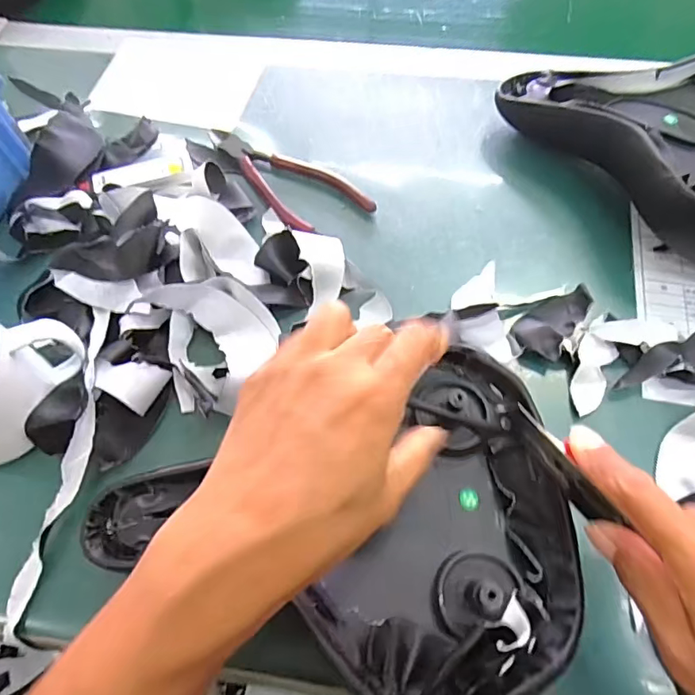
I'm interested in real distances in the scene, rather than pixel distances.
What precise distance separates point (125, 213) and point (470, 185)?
27.5 cm

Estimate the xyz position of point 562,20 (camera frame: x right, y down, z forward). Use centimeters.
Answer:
(49.5, -75.2, 114.3)

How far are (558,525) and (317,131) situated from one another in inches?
14.49

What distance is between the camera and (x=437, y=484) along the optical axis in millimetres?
264

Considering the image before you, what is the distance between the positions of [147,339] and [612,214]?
367mm

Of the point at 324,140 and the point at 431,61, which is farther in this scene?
the point at 431,61

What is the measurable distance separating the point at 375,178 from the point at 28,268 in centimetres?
28.6

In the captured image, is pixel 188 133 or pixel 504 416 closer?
pixel 504 416

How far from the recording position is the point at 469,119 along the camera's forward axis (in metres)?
0.449

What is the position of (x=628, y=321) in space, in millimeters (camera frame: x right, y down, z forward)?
(195, -18, 345)

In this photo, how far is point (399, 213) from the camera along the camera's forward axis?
399 millimetres

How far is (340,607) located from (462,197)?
314mm

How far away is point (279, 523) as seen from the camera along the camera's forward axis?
16.1 cm

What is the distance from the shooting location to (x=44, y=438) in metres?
0.304

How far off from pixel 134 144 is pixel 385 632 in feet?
1.437

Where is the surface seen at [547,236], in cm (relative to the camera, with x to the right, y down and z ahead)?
(15.5, -8.6, 38.7)

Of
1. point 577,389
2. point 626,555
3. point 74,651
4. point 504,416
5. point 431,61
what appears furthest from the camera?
point 431,61

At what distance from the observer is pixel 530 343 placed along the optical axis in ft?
1.104

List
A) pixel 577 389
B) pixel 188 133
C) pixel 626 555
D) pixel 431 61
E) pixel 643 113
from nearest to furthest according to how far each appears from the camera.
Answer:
pixel 626 555
pixel 577 389
pixel 643 113
pixel 188 133
pixel 431 61

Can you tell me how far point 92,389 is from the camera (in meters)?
0.309

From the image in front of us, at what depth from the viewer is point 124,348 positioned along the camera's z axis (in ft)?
1.062

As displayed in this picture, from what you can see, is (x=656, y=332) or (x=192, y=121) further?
(x=192, y=121)

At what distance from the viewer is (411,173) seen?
42.1 centimetres
